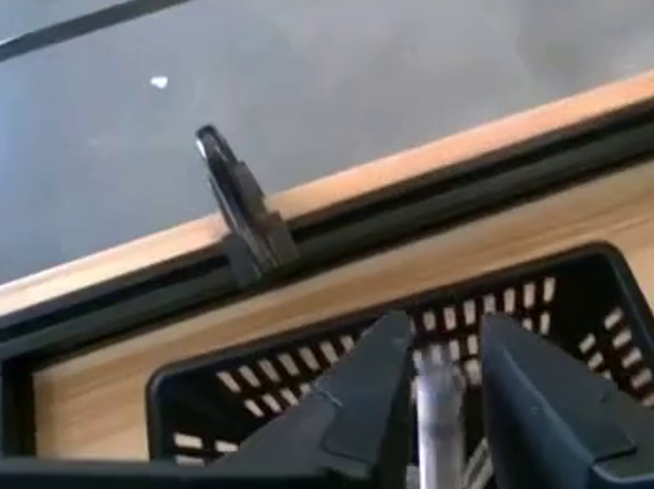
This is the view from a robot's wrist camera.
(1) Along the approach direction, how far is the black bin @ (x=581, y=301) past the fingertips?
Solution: About 0.085 meters.
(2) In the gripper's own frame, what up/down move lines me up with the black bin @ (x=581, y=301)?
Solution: 0.033 meters down.
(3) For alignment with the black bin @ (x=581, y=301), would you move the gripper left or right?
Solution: Right.
